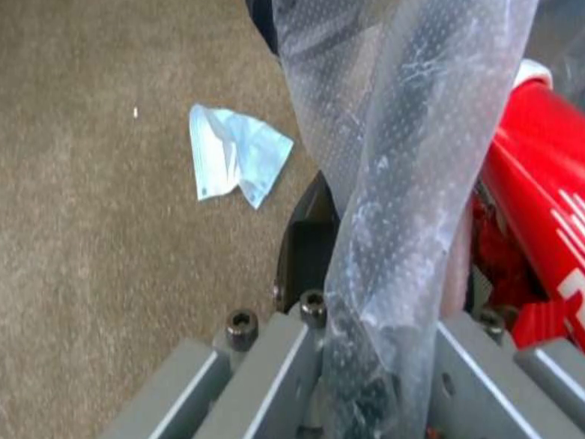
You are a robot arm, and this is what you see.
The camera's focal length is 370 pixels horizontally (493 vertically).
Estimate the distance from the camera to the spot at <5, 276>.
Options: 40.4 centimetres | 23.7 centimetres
40.4 centimetres

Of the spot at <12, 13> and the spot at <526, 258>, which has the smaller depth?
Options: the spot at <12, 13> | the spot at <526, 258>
the spot at <526, 258>

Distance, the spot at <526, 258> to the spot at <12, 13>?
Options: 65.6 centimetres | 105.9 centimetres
65.6 centimetres

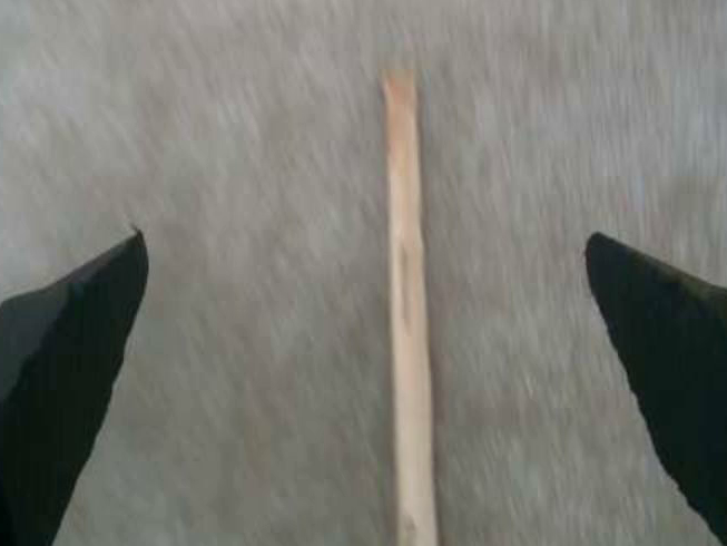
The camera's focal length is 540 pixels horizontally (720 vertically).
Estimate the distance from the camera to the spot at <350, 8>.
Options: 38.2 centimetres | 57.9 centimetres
38.2 centimetres

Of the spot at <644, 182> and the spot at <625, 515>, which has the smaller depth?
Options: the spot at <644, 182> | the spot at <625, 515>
the spot at <625, 515>

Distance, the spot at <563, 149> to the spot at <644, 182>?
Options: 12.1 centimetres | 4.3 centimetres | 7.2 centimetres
4.3 centimetres

